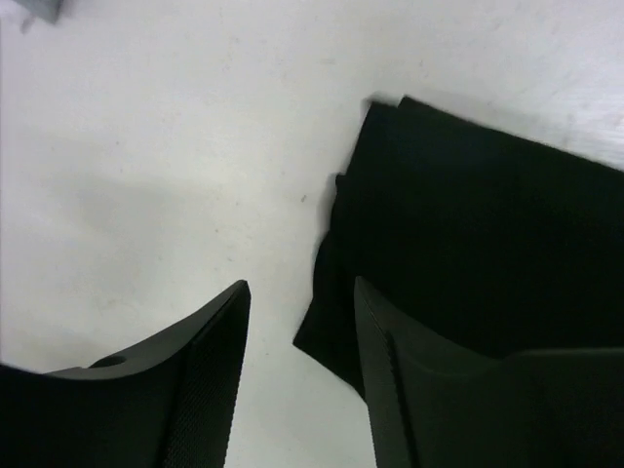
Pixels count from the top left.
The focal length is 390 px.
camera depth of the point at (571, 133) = 18.3 centimeters.
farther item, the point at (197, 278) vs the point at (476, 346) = The point at (197, 278).
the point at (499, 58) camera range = 19.4 centimeters.
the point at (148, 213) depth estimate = 32.3 centimeters.
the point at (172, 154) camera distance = 30.5 centimeters.
